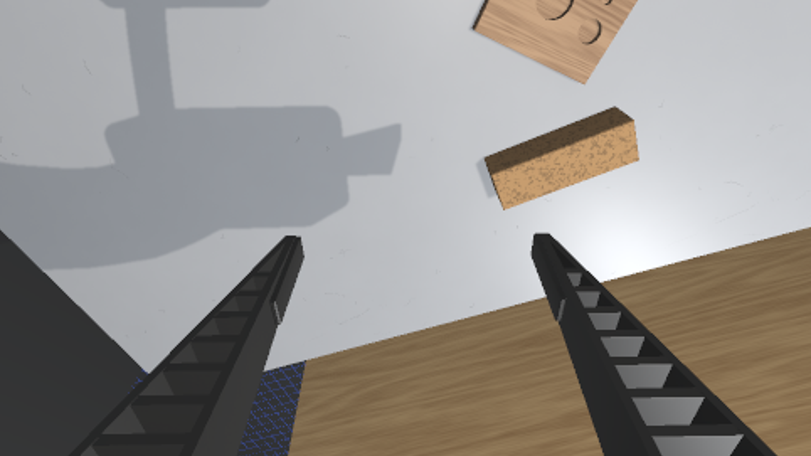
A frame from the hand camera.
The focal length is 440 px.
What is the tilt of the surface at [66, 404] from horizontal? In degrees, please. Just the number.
90
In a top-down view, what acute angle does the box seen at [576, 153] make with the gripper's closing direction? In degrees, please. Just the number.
22
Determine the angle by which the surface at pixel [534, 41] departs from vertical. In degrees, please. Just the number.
90
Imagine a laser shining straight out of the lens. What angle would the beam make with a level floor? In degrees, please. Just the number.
56
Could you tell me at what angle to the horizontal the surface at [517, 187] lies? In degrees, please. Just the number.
0
